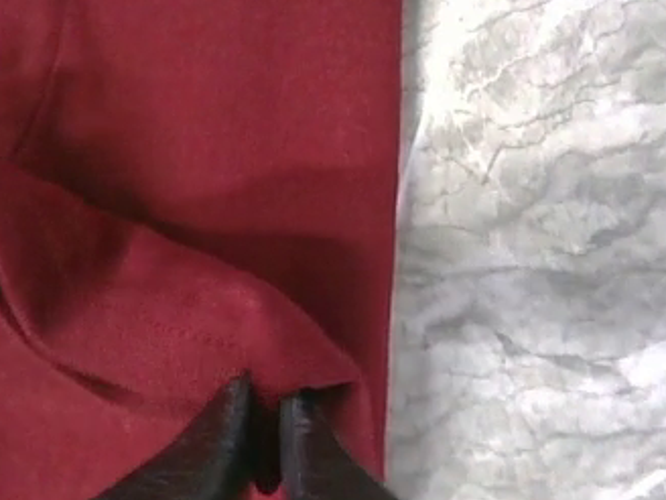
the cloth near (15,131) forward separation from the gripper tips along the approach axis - 6.7 centimetres
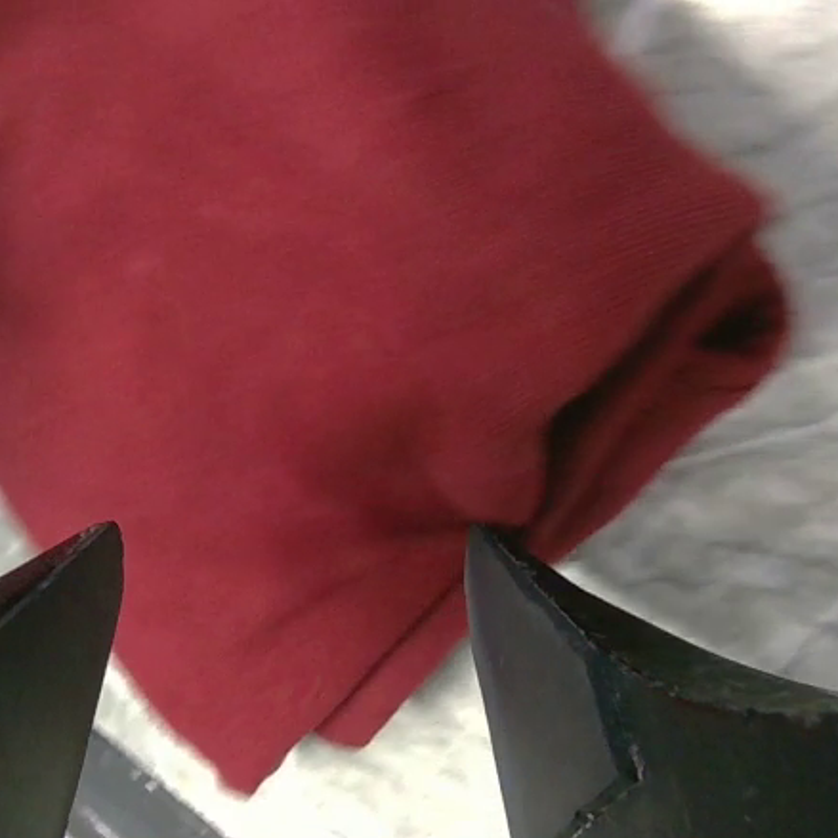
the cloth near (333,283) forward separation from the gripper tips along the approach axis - 3.8 centimetres
